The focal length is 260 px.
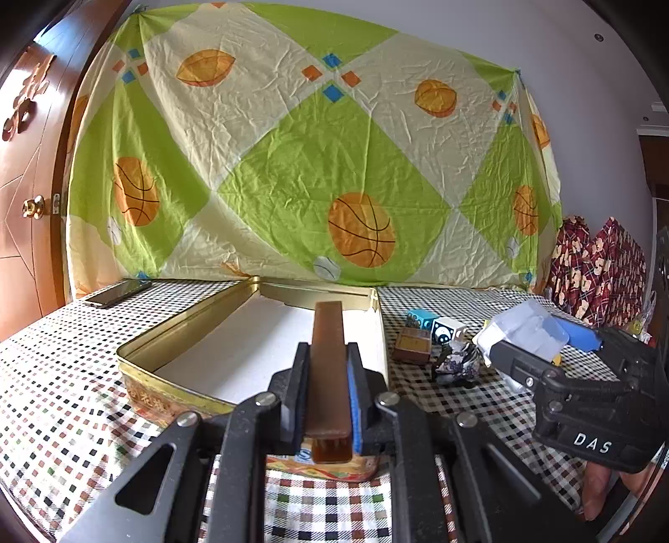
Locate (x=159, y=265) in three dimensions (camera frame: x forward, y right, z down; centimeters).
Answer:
(47.0, -36.3, -4.4)

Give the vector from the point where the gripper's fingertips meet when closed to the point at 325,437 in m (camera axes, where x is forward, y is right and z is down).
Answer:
(-0.056, 0.000, 0.016)

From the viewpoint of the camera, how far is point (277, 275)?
56.1 centimetres

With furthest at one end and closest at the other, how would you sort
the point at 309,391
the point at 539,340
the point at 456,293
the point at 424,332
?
the point at 456,293, the point at 424,332, the point at 539,340, the point at 309,391

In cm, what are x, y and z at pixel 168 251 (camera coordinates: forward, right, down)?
(47.5, -34.3, -7.5)

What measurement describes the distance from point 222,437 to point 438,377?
0.717 ft

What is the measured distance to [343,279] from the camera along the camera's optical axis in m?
0.583

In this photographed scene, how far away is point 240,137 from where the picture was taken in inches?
17.27

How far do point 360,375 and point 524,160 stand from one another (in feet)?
2.920

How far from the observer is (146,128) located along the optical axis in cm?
38.6

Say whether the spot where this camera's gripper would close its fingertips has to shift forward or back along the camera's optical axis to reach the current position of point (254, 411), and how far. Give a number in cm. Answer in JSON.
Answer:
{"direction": "back", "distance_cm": 6.2}

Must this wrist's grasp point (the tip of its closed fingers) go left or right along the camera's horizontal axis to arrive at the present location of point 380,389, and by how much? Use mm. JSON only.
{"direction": "right", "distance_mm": 19}

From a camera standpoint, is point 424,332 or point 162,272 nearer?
point 424,332

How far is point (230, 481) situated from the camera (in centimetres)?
4.1

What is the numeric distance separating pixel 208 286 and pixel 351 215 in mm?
336

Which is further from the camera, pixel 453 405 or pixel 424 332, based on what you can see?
pixel 424 332

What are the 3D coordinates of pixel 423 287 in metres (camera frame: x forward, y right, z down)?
(0.608, 0.242, 0.006)

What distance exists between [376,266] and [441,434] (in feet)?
1.690

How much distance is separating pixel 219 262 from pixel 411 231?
0.436 metres

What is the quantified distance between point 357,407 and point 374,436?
0.012m

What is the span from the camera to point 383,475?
0.126 metres

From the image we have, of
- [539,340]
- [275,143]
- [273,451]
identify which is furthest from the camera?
[275,143]

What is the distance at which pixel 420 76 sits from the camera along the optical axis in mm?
458

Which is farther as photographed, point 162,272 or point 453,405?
point 162,272

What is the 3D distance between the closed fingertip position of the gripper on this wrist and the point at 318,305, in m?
0.031

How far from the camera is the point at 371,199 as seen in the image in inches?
20.50

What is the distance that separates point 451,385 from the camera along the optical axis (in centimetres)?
22.5
